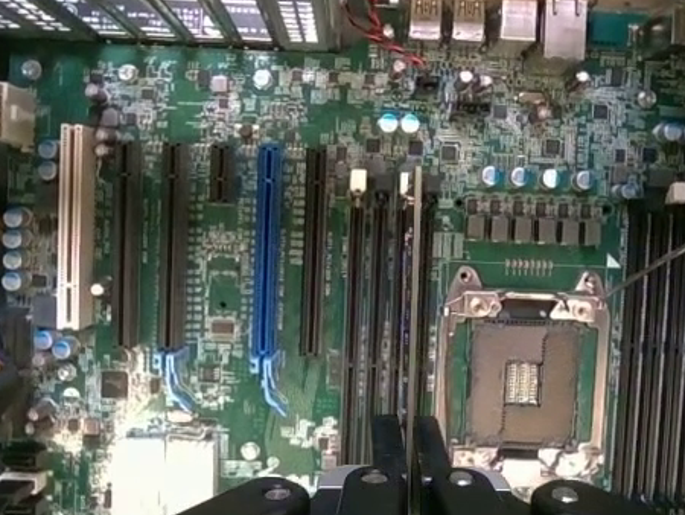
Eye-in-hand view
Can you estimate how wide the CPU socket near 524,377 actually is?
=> About 4.8 centimeters.
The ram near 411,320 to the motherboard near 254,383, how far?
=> About 7.5 centimeters.
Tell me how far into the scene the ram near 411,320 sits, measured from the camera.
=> About 26.2 centimeters.
